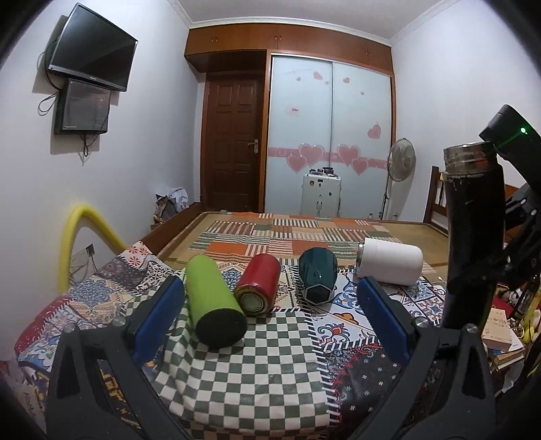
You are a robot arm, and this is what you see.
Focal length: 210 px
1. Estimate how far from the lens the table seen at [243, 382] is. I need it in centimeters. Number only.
17.0
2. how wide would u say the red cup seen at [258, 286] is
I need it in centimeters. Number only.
5.9
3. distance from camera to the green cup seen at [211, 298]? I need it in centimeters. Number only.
22.9
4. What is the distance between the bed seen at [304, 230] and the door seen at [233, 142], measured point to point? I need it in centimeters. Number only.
199.1
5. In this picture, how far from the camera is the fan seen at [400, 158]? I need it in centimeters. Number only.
160.5
